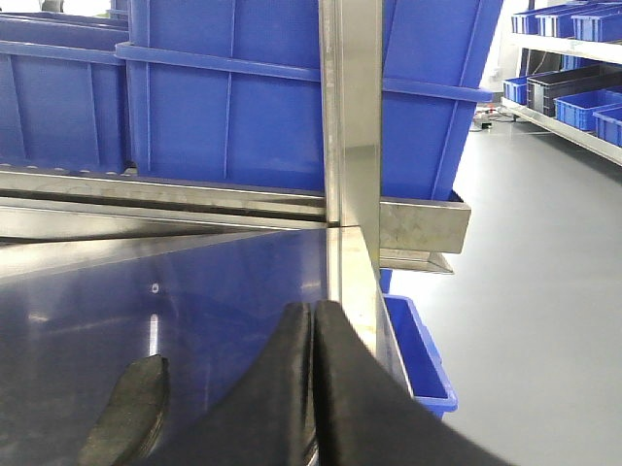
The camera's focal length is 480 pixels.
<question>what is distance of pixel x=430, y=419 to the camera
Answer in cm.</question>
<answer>7.1 centimeters</answer>
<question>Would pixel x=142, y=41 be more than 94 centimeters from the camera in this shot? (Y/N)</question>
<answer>N</answer>
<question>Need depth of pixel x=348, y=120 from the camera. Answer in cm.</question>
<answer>53.8 centimeters</answer>
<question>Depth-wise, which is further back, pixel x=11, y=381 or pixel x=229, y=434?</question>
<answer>Pixel x=11, y=381</answer>
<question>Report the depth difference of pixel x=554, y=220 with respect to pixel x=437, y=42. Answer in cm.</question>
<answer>186.1 centimeters</answer>
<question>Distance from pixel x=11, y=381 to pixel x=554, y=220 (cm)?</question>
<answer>256.2 centimeters</answer>
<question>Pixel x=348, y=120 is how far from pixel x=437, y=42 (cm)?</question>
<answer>17.2 centimeters</answer>
